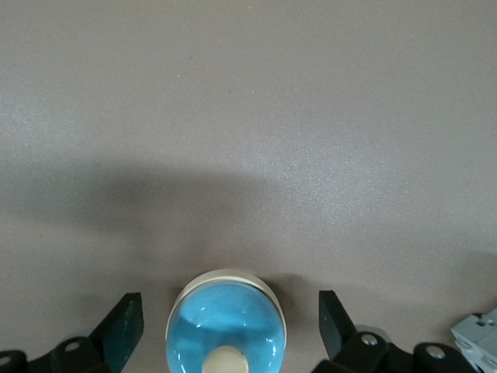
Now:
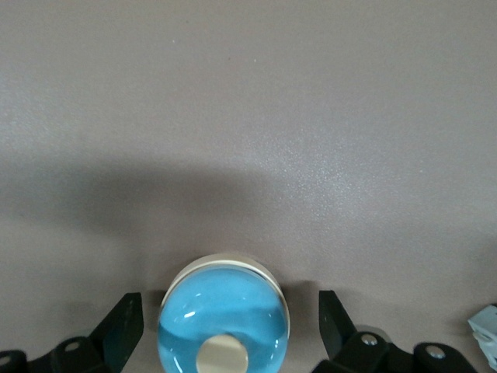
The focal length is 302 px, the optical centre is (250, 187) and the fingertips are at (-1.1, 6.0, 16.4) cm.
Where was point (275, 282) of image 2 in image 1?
[272, 295]
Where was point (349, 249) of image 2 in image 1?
[344, 248]
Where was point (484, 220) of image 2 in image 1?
[466, 236]
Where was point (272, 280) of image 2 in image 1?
[270, 294]
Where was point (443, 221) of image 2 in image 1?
[430, 231]
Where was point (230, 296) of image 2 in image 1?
[231, 310]
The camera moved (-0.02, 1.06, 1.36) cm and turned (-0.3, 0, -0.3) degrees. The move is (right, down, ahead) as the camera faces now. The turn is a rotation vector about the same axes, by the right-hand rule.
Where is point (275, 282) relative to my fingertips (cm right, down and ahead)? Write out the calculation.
In image 1: (272, 295)
Lens distortion: small, but there's too little parallax to triangulate reliably
Depth: about 14.5 cm
Right of the camera = (x - centre x) * depth / focal length = (275 - 250) * 14.5 / 302 = 1.2 cm
Down from the camera = (y - centre y) * depth / focal length = (282 - 187) * 14.5 / 302 = 4.6 cm
Offset = (right, down, depth) - fingertips = (1.2, 4.6, 14.5) - (-1.1, 6.0, 16.4) = (2.3, -1.4, -1.9) cm
Would the fingertips close on that exact spot? maybe
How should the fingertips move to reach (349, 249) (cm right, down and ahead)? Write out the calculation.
In image 1: (344, 248)
Lens distortion: small
Without the rotation = (344, 248) rotated by (0.3, 0, 0.3) degrees = (344, 247)
Parallax in x = 344 - 349 = -5 px, too small to triangulate
Depth: about 15.4 cm
Right of the camera = (x - centre x) * depth / focal length = (349 - 250) * 15.4 / 302 = 5.0 cm
Down from the camera = (y - centre y) * depth / focal length = (249 - 187) * 15.4 / 302 = 3.2 cm
Offset = (right, down, depth) - fingertips = (5.0, 3.2, 15.4) - (-1.1, 6.0, 16.4) = (6.1, -2.8, -1.0) cm
Would the fingertips close on that exact spot? no
